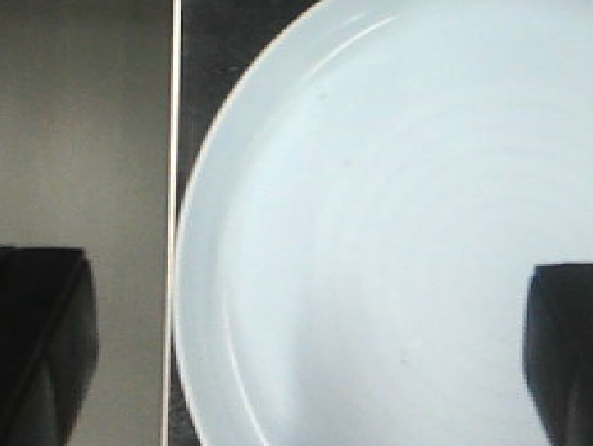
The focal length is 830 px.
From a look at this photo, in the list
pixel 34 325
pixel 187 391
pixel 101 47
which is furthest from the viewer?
pixel 101 47

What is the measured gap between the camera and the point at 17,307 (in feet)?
0.341

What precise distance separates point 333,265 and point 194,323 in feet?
0.134

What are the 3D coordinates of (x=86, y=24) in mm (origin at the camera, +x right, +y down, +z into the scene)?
(-278, -261, 1077)

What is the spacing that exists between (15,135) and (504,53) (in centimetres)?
93.3

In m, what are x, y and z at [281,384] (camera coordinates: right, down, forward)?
(-0.004, 0.043, 0.230)

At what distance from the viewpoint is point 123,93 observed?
3.519 feet

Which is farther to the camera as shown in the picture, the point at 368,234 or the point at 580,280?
the point at 368,234

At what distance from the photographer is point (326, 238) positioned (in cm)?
23.2

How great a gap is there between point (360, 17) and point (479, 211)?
2.50 inches

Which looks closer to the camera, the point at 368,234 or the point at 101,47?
the point at 368,234

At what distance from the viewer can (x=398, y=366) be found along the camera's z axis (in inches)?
9.05

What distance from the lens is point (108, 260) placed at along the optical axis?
1060 millimetres

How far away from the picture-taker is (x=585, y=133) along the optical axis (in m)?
0.236

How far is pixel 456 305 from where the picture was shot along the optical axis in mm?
231

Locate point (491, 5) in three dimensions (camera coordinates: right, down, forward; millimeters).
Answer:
(56, -62, 233)

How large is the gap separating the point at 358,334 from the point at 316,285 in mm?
17

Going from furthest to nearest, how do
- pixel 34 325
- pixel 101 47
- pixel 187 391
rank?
pixel 101 47 → pixel 187 391 → pixel 34 325

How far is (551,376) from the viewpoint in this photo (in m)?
0.109

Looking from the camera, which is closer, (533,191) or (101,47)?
(533,191)

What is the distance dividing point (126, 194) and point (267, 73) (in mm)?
869

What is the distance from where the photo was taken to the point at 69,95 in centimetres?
107.1

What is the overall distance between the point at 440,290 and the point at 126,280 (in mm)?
867
